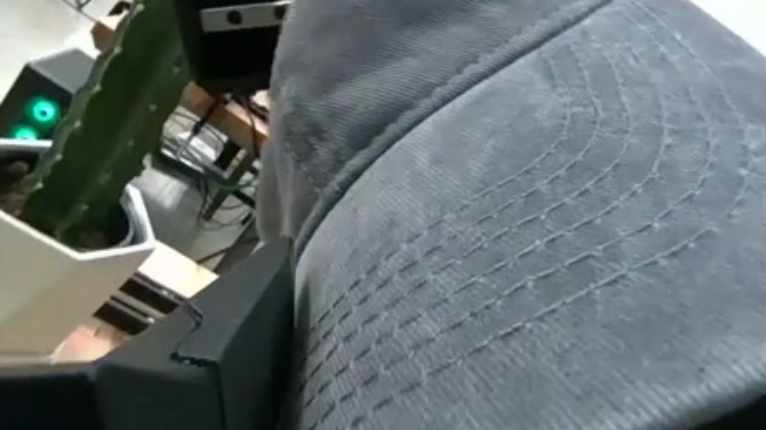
Relative to the jaws, the side-to-side position of the grey hat at pixel 577,205 is 16 millimeters right.
The planar move that aligns the end effector with the white planter at pixel 4,289 is 269 millimeters left and 141 millimeters down.
Pointing the TCP at the grey hat at pixel 577,205 means moving it in the image up.
